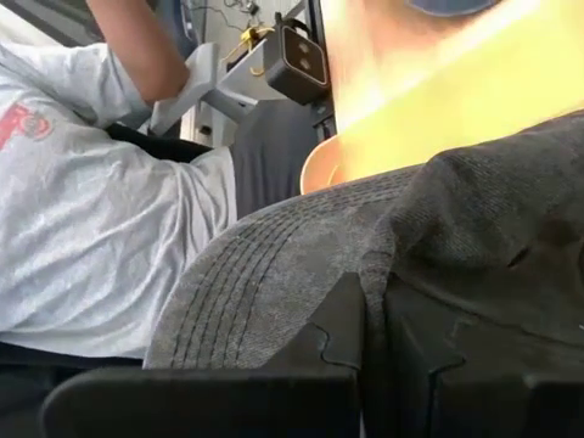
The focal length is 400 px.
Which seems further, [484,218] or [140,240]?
[140,240]

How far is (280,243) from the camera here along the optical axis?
0.12 meters

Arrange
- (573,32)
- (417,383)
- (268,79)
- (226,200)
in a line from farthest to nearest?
(226,200) > (268,79) > (573,32) > (417,383)

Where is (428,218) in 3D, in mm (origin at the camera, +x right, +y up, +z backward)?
(39, 0, -110)

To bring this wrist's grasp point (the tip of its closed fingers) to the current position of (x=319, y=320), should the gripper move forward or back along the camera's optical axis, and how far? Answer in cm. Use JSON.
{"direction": "back", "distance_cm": 3.2}

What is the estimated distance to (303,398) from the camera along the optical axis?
0.113 ft

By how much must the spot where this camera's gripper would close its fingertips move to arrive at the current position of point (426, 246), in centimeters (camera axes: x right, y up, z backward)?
(1.9, 1.2, -0.5)

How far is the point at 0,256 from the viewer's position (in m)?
0.46

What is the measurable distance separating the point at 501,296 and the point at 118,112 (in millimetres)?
657

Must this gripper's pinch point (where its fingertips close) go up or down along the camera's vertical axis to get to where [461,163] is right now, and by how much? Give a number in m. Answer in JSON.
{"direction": "up", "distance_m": 0.036}

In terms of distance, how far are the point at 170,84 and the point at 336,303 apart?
2.067 ft

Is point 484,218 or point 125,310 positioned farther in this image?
point 125,310

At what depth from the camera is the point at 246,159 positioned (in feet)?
2.03

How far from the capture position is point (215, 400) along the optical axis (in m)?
0.04

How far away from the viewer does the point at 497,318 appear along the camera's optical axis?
0.12 metres

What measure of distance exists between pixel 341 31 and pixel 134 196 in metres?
0.35

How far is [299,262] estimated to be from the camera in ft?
0.40

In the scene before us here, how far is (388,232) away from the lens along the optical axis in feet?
0.34

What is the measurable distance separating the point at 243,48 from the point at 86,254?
160.9cm

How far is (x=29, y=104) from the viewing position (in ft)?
1.80

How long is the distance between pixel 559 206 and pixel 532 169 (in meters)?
0.02

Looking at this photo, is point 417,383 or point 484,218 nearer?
point 417,383

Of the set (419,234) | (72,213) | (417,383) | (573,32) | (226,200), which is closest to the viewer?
(417,383)

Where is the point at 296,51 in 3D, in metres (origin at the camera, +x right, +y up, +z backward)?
(0.004, 0.129, -0.307)

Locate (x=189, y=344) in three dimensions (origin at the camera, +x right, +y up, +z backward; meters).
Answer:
(-0.028, -0.035, -0.110)

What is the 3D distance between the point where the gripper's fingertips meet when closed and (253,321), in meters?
0.03

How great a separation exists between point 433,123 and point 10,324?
507mm
